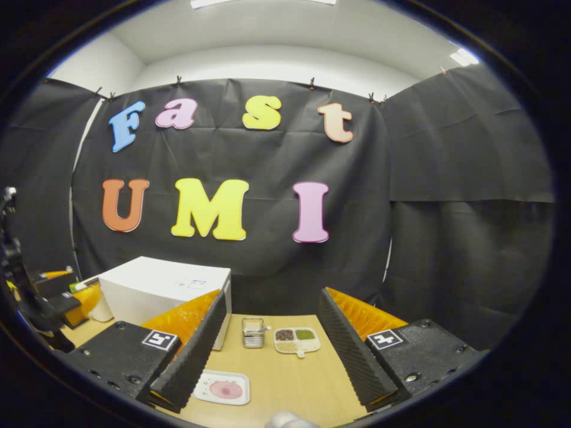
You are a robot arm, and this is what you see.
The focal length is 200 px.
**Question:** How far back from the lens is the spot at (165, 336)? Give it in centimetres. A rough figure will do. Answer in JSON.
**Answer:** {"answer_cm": 6}

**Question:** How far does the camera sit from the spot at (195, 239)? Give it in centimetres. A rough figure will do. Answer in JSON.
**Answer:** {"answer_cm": 82}

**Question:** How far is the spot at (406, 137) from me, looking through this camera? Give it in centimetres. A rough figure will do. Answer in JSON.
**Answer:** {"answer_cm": 79}

